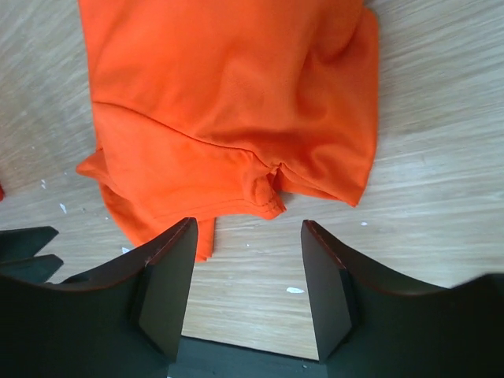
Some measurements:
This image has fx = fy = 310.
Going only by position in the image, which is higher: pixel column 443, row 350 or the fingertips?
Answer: the fingertips
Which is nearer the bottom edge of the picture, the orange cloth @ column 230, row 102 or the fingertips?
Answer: the fingertips
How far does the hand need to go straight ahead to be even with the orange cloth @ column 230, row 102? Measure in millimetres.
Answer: 80
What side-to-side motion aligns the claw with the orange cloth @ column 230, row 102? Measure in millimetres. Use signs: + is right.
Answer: -12
